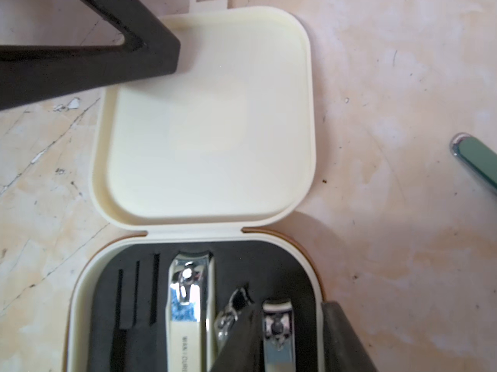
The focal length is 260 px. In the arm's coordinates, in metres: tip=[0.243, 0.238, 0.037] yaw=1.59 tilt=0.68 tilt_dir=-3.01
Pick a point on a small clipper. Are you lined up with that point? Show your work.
Small clipper: pixel (277, 336)
Where the gripper would land if it went straight down: (290, 319)
Gap right in the picture ≈ -0.004 m
Gap up in the picture ≈ -0.006 m
Picture right, in the arm's axes = (cos(yaw), sin(yaw)) = (cos(1.59), sin(1.59)) = (-0.019, 1.000)
Picture up, in the arm's axes = (-sin(yaw), cos(yaw)) = (-1.000, -0.019)
Move = gap right × picture right + gap up × picture up = -0.004 × (-0.019, 1.000) + (-0.006) × (-1.000, -0.019) = (0.006, -0.004) m
New position = tip + move = (0.243, 0.238) + (0.006, -0.004) = (0.249, 0.234) m
Length of the move = √(0.006² + (-0.004)²) = 0.007 m
Lined up (within 0.02 m)? 0.007 < 0.02, so yes
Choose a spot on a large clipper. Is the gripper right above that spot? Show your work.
Large clipper: pixel (189, 311)
Where the gripper would land if it went straight down: (290, 319)
Gap right in the picture ≈ -0.042 m
Gap up in the picture ≈ 0.002 m
Picture right, in the arm's axes = (cos(yaw), sin(yaw)) = (cos(1.59), sin(1.59)) = (-0.019, 1.000)
Picture up, in the arm's axes = (-sin(yaw), cos(yaw)) = (-1.000, -0.019)
Move = gap right × picture right + gap up × picture up = -0.042 × (-0.019, 1.000) + 0.002 × (-1.000, -0.019) = (-0.001, -0.042) m
New position = tip + move = (0.243, 0.238) + (-0.001, -0.042) = (0.242, 0.196) m
Length of the move = √((-0.001)² + (-0.042)²) = 0.042 m
Lined up (within 0.02 m)? 0.042 ≥ 0.02, so no
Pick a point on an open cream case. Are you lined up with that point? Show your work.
Open cream case: pixel (208, 112)
Where the gripper would land if it went straight down: (290, 319)
Gap right in the picture ≈ -0.044 m
Gap up in the picture ≈ 0.092 m
Picture right, in the arm's axes = (cos(yaw), sin(yaw)) = (cos(1.59), sin(1.59)) = (-0.019, 1.000)
Picture up, in the arm's axes = (-sin(yaw), cos(yaw)) = (-1.000, -0.019)
Move = gap right × picture right + gap up × picture up = -0.044 × (-0.019, 1.000) + 0.092 × (-1.000, -0.019) = (-0.091, -0.046) m
New position = tip + move = (0.243, 0.238) + (-0.091, -0.046) = (0.152, 0.192) m
Length of the move = √((-0.091)² + (-0.046)²) = 0.102 m
Lined up (within 0.02 m)? 0.102 ≥ 0.02, so no
